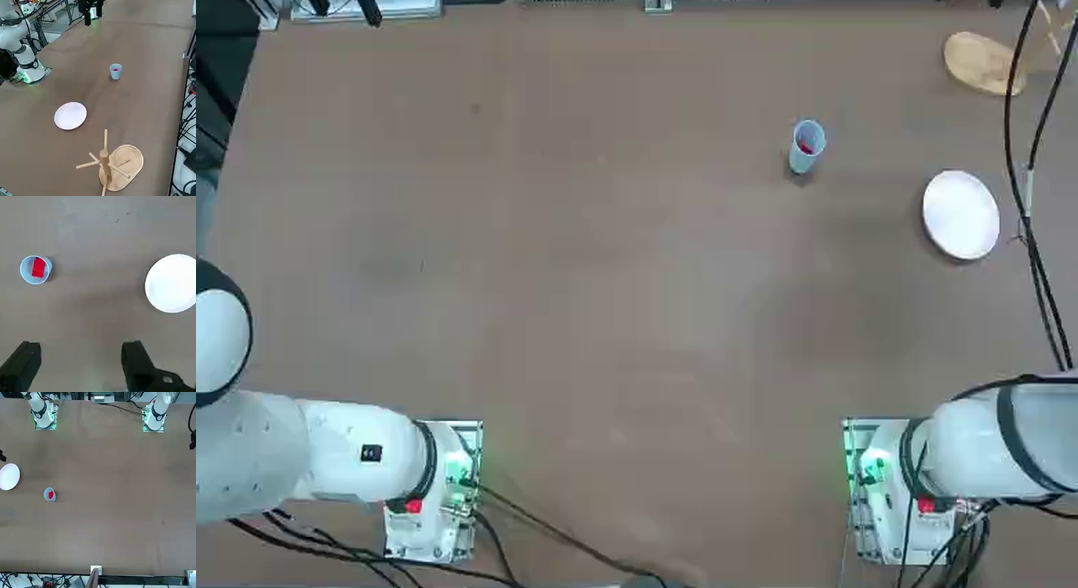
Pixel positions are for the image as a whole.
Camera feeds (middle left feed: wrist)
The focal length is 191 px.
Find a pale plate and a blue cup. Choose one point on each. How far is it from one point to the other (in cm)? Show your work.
Pale plate: at (175, 283), depth ≈ 58.5 cm
Blue cup: at (26, 270), depth ≈ 52.4 cm
Difference in the image plane ≈ 43.9 cm
Depth difference = 58.5 - 52.4 = 6.1 cm
Total distance = √(difference in the image plane² + depth difference²) = √(43.9² + 6.1²) = 44.3 cm
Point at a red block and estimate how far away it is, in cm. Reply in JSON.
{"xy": [38, 267], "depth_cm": 53.4}
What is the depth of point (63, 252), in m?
0.568
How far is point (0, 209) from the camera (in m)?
0.538
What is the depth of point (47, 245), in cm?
56.3
